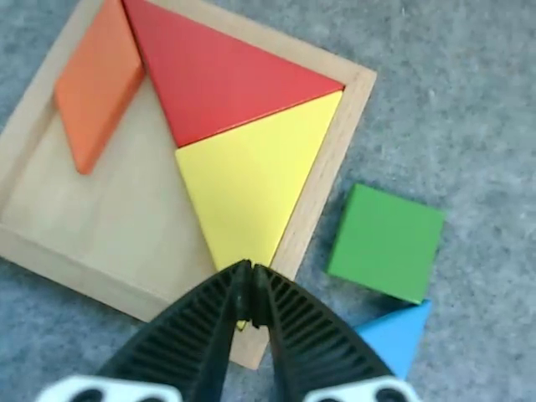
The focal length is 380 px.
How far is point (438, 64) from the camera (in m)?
0.162
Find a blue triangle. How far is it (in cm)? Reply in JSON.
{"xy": [393, 336], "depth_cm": 13.4}
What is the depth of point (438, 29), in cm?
16.5
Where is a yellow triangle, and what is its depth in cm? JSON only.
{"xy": [247, 179], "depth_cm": 14.0}
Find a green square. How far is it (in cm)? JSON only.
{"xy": [385, 243], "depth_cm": 13.8}
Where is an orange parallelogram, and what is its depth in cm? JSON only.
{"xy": [96, 84], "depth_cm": 14.4}
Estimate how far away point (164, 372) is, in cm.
7.9
